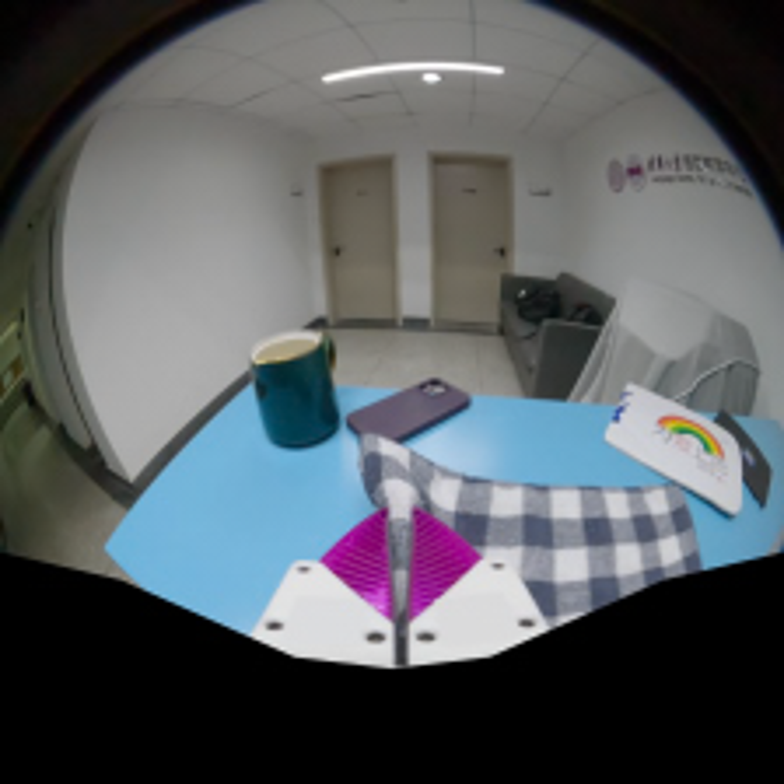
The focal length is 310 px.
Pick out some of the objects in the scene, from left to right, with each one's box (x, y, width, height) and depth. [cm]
1. green mug: [252, 329, 88, 119]; 33.1 cm
2. beige door: [322, 161, 74, 161]; 321.9 cm
3. purple smartphone: [346, 378, 123, 63]; 42.5 cm
4. beige door: [430, 158, 81, 168]; 295.2 cm
5. gray sofa: [500, 273, 116, 126]; 158.2 cm
6. black bag: [518, 287, 42, 39]; 232.7 cm
7. black bag: [567, 301, 35, 25]; 182.8 cm

